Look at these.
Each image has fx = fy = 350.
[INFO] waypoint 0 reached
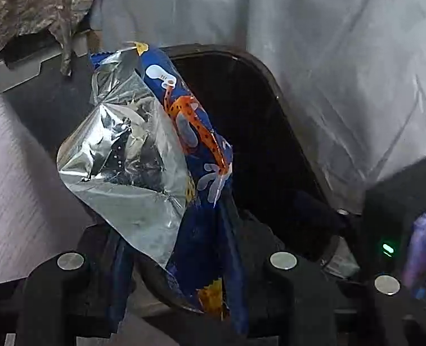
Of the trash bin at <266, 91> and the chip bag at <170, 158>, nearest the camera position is the chip bag.
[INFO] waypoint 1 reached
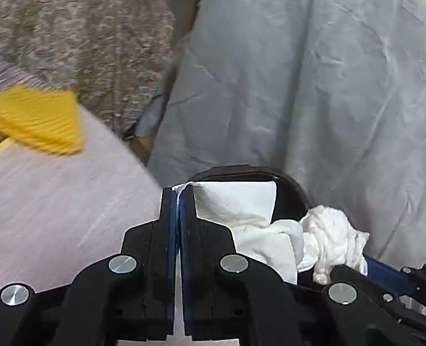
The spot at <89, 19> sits 70.1 centimeters from the camera.
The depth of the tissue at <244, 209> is 16.3 centimeters.
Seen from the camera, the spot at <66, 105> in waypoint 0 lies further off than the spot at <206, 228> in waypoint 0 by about 80.9 centimeters.
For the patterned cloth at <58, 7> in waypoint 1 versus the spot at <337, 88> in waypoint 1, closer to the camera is the spot at <337, 88> in waypoint 1.
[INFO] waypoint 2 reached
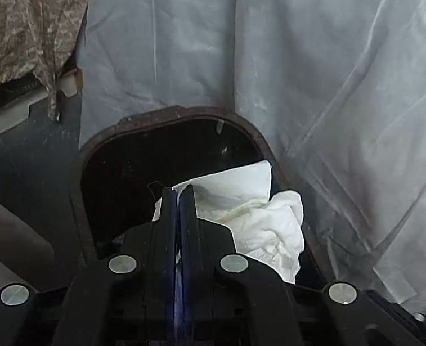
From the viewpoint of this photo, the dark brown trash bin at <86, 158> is 33.3 centimeters away.
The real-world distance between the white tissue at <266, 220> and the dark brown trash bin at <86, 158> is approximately 23.5 centimeters.
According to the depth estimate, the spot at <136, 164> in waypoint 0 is 8.9 centimeters from the camera.
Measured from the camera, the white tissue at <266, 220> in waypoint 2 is 15.7 centimeters away.
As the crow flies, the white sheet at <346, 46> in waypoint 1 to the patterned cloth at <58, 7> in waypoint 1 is 59.2 centimeters.
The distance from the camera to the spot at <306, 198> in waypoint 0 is 30.7 centimeters.
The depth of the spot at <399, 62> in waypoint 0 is 29.4 centimeters.
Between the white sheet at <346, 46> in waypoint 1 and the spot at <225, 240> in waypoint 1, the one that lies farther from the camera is the white sheet at <346, 46> in waypoint 1.
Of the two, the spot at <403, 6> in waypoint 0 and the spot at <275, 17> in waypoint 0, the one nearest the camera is the spot at <403, 6> in waypoint 0.
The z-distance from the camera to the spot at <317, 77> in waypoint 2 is 30.5 centimeters.
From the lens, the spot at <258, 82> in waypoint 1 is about 61.5 centimeters away.
